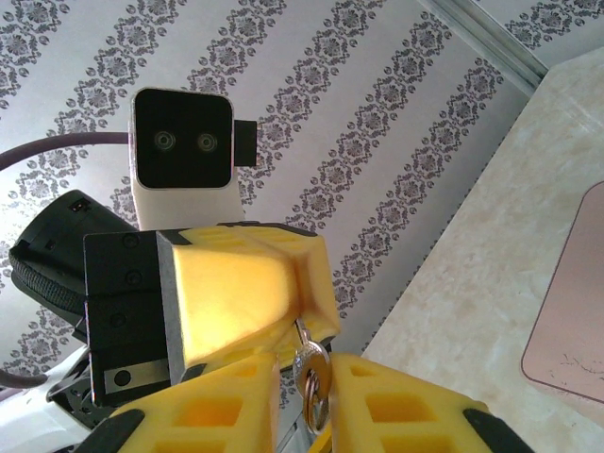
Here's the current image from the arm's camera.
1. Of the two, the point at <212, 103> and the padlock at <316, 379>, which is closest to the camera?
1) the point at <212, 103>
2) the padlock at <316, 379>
2
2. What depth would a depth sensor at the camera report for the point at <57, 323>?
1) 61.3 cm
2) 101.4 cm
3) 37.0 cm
1
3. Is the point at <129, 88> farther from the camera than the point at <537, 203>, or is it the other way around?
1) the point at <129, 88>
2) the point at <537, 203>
1
